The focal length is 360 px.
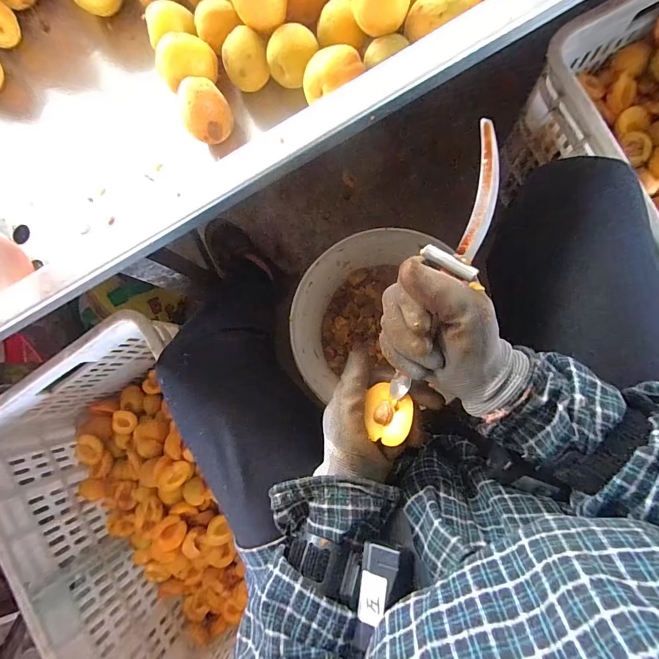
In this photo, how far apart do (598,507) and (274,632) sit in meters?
0.233

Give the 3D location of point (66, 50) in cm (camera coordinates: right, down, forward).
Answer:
(-27.7, -29.4, 38.3)

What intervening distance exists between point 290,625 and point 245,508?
0.305 ft

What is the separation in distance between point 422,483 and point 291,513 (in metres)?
0.117

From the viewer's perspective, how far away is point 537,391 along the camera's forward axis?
0.233 m

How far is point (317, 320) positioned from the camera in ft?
1.985

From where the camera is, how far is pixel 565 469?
0.237 m

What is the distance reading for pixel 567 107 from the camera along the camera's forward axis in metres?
0.437

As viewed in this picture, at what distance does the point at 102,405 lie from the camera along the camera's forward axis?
0.689 meters

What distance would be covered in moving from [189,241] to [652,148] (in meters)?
0.656

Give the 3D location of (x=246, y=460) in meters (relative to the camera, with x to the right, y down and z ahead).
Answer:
(-0.073, 0.115, 0.312)

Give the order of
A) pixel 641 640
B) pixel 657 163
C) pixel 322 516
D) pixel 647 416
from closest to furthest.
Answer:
pixel 641 640, pixel 647 416, pixel 322 516, pixel 657 163

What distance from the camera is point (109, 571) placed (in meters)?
0.582

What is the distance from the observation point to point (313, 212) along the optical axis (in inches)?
29.71

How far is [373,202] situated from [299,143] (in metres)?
0.512

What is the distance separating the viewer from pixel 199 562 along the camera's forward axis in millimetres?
609

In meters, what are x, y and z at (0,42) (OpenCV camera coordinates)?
(-0.319, -0.278, 0.353)

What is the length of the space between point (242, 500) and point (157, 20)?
1.364 ft

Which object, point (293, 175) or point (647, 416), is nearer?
point (647, 416)

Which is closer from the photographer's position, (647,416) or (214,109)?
(647,416)

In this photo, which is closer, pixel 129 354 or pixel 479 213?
pixel 479 213

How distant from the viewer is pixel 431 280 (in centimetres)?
21.2

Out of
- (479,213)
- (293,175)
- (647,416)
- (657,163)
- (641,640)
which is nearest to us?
(641,640)
